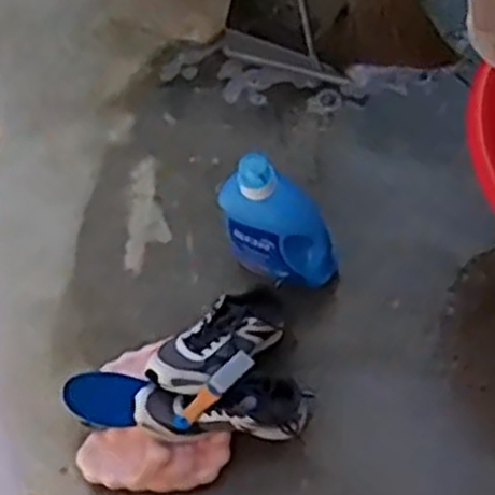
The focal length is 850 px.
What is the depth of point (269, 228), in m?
1.46
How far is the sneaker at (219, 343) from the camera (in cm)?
142.9
